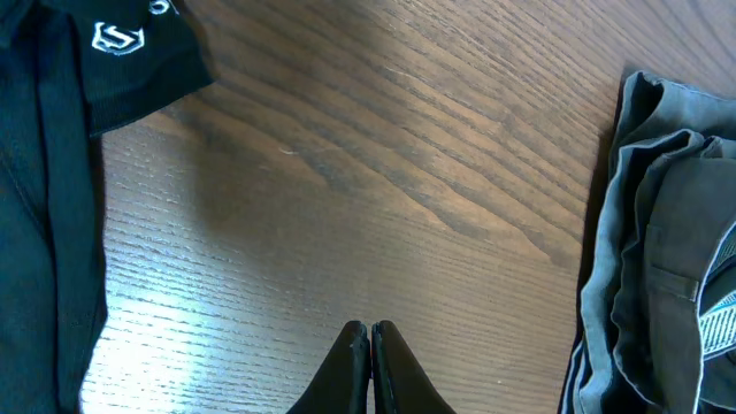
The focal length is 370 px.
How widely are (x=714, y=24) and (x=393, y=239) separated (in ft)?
1.072

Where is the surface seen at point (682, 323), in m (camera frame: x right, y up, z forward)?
(0.191, -0.071, 0.227)

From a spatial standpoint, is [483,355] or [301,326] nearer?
[301,326]

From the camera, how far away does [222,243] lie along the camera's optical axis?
0.559ft

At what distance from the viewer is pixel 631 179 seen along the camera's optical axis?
26.2cm

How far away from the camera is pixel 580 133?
0.251 m

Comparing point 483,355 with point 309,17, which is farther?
point 483,355

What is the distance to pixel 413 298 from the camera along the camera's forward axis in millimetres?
211

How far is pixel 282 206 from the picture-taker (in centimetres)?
17.9

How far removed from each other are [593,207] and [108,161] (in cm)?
28.8

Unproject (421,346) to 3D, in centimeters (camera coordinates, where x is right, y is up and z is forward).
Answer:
(2.9, -8.0, 21.5)

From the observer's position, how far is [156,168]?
0.519 ft

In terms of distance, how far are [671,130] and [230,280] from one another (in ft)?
1.038

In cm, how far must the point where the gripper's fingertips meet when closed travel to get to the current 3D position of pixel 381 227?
10.8

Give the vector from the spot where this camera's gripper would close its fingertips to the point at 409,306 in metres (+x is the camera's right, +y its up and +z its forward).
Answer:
(0.023, -0.022, 0.115)

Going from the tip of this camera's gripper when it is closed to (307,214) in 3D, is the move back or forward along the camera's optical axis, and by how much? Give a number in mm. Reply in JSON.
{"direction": "forward", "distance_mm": 89}

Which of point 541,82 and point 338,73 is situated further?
point 541,82

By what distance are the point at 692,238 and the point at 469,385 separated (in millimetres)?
162

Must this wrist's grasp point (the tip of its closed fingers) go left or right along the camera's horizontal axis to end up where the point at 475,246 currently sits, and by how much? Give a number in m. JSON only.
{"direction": "right", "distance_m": 0.064}

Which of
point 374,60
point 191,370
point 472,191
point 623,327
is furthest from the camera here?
point 623,327

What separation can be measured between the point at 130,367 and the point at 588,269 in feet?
0.921

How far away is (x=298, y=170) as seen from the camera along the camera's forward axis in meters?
0.181

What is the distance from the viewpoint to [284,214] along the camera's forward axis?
0.180 m

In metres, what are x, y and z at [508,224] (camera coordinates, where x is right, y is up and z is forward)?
(0.086, -0.011, 0.233)

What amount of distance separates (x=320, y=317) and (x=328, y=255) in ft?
0.106

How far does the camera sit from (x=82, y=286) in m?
0.142

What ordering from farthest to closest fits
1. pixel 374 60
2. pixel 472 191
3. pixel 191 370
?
pixel 472 191
pixel 374 60
pixel 191 370
